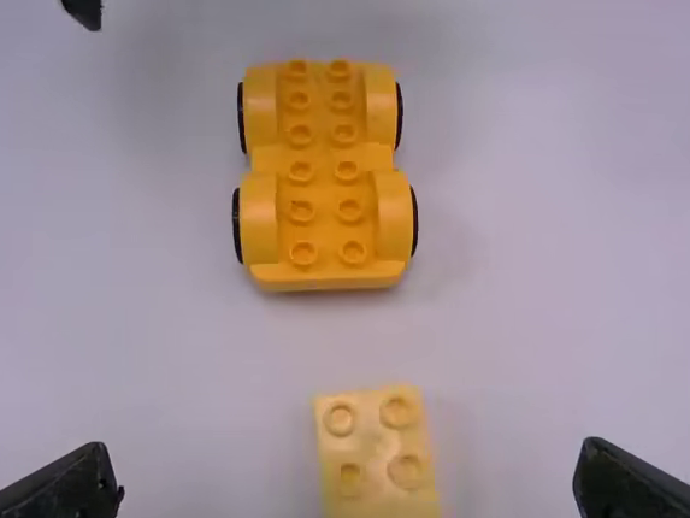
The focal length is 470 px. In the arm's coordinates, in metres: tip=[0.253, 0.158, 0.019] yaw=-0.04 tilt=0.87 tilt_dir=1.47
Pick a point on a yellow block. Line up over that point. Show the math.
Yellow block: pixel (379, 483)
Going straight down, the gripper lands at: (336, 476)
Error right in the picture ≈ 0.012 m
Error up in the picture ≈ -0.002 m
Picture right, in the arm's axes = (cos(yaw), sin(yaw)) = (cos(-0.04), sin(-0.04)) = (0.999, -0.040)
Picture up, in the arm's axes = (-sin(yaw), cos(yaw)) = (0.040, 0.999)
Move = error right × picture right + error up × picture up = 0.012 × (0.999, -0.040) + (-0.002) × (0.040, 0.999) = (0.012, -0.002) m
Goal = tip + move = (0.253, 0.158) + (0.012, -0.002) = (0.265, 0.156) m
Distance to move = √(0.012² + (-0.002)²) = 0.012 m
Lined up before moving (within 0.02 m)? 0.012 < 0.02, so yes
